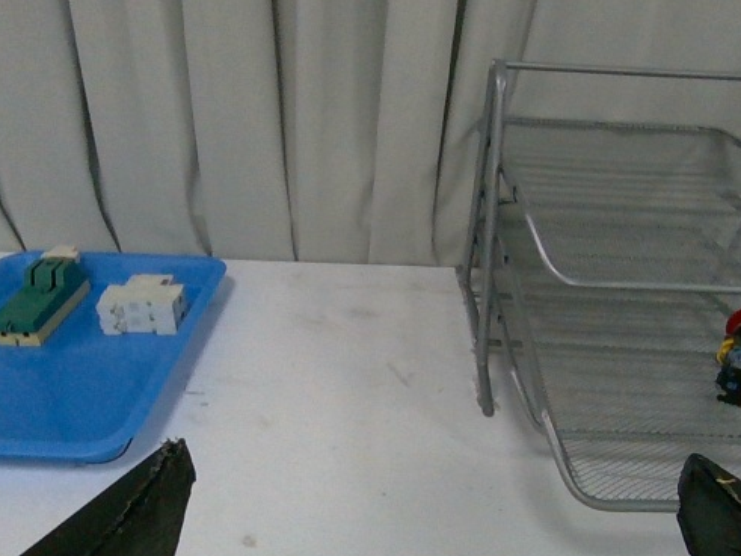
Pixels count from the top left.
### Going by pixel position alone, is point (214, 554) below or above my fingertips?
below

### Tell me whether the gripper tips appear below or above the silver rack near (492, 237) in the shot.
below

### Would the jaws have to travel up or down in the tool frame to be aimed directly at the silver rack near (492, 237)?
down

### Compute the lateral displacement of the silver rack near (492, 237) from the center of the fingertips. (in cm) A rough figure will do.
right by 10

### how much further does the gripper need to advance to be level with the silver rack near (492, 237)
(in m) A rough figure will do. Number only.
0.40

